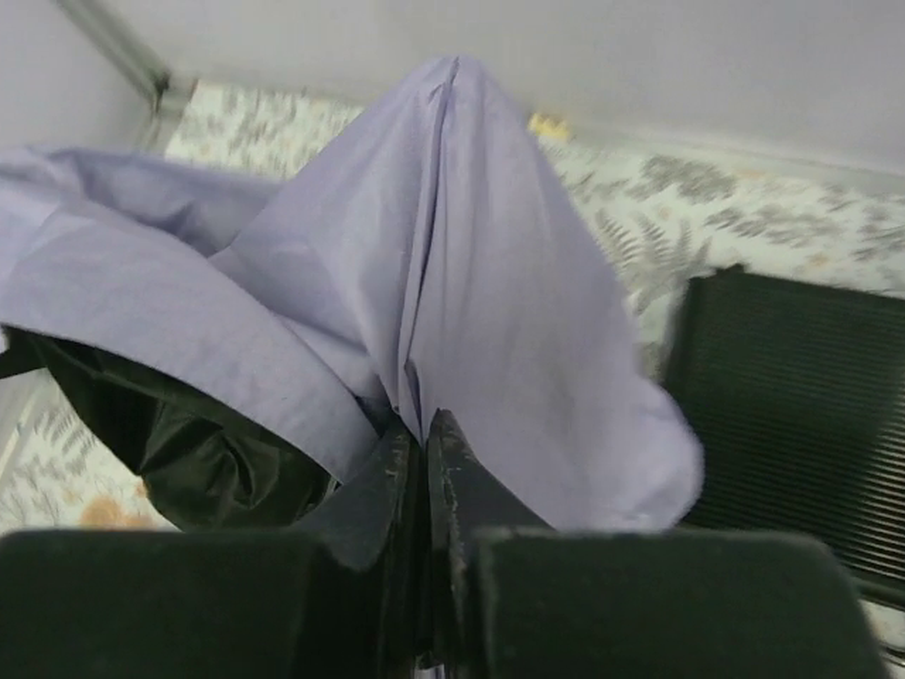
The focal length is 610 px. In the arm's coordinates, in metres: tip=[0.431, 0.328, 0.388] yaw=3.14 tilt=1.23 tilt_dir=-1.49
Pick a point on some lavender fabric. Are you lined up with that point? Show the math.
Lavender fabric: pixel (395, 282)
Going straight down, the gripper lands at: (425, 421)
Gap right in the image ≈ -0.002 m
Gap up in the image ≈ 0.028 m
Image right, in the arm's axes = (cos(yaw), sin(yaw)) = (cos(3.14), sin(3.14)) = (-1.000, 0.002)
Image up, in the arm's axes = (-sin(yaw), cos(yaw)) = (-0.002, -1.000)
Move = gap right * image right + gap up * image up = -0.002 * (-1.000, 0.002) + 0.028 * (-0.002, -1.000) = (0.002, -0.028) m
Target = tip + move = (0.431, 0.328) + (0.002, -0.028) = (0.433, 0.300) m
Length of the move = sqrt(0.002^2 + (-0.028)^2) = 0.028 m
Lined up (within 0.02 m)? 0.028 >= 0.02, so no
